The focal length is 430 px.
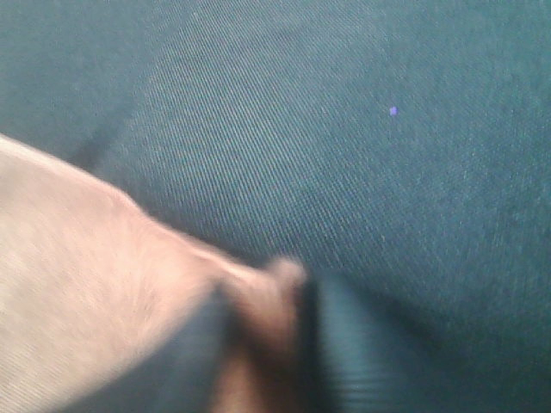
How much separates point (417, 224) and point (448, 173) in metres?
0.024

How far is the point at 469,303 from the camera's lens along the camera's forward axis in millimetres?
137

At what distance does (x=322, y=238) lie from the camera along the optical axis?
0.158m

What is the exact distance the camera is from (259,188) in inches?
6.82

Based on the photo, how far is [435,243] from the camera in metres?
0.149

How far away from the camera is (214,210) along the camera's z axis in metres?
0.173

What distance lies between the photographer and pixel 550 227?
0.470 feet

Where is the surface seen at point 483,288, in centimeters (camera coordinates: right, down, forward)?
(6.6, 3.1, 13.8)

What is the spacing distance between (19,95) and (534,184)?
24.6cm

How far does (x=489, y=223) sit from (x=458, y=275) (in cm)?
2.2

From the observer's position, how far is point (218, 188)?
177 mm

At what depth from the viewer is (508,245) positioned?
5.64 inches

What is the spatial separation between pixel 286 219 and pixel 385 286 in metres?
0.043

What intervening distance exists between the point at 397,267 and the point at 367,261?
10 mm

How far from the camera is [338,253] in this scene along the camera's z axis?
15.4 cm

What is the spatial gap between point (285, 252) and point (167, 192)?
0.194 feet

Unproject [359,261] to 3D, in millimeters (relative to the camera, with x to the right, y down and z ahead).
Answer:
(29, 25, 151)

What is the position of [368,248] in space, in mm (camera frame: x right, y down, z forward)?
(33, 20, 152)
